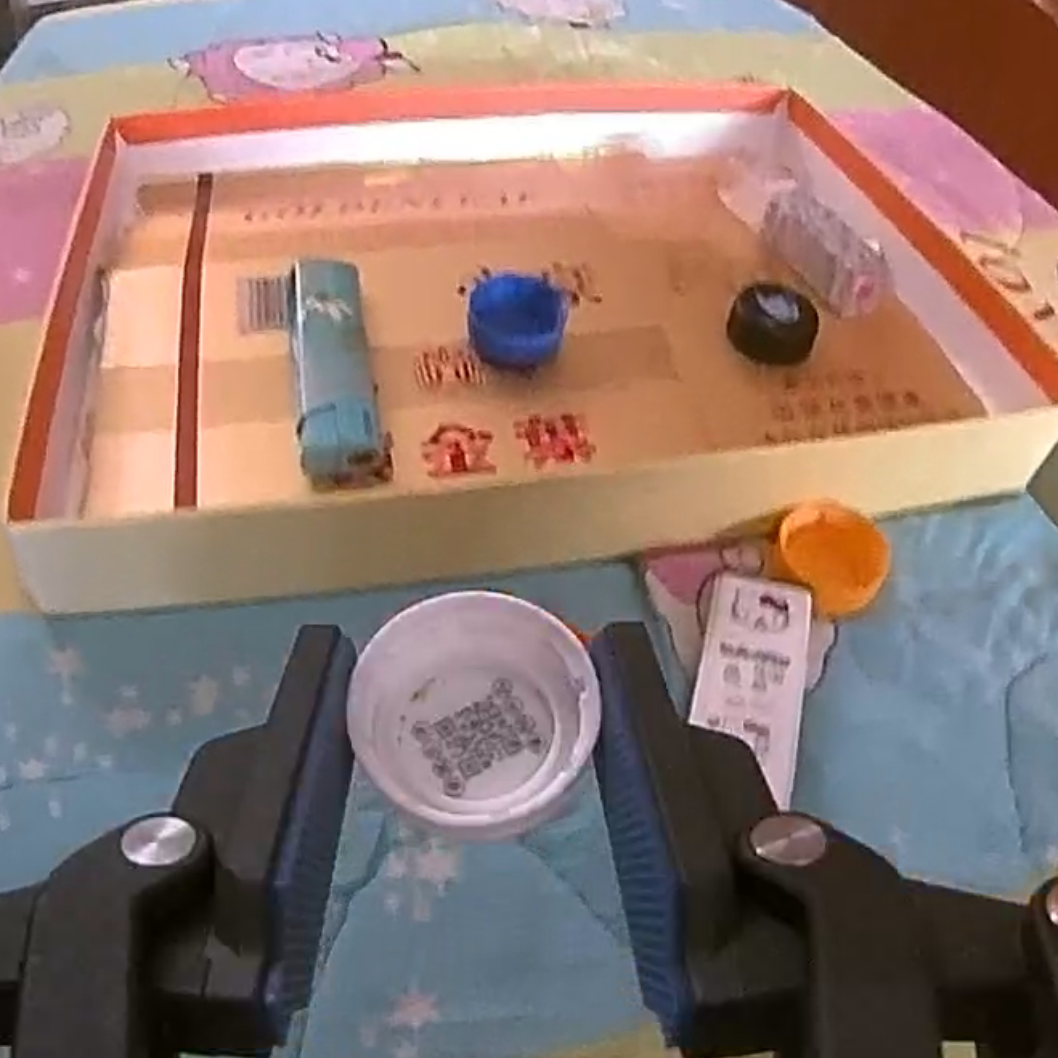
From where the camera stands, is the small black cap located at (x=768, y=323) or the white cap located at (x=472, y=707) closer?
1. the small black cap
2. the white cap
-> 2
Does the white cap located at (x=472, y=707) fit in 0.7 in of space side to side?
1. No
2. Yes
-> 1
